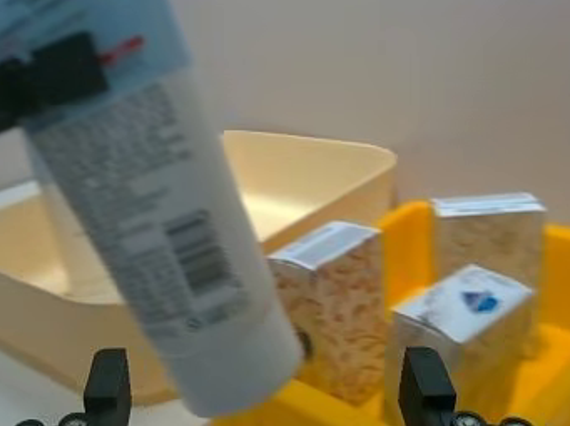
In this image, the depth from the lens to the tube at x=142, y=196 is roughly twenty centimetres.
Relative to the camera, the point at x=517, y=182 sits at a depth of fifty-four centimetres.
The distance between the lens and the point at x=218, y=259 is twenty-one centimetres.
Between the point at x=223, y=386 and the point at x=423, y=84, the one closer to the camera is the point at x=223, y=386.
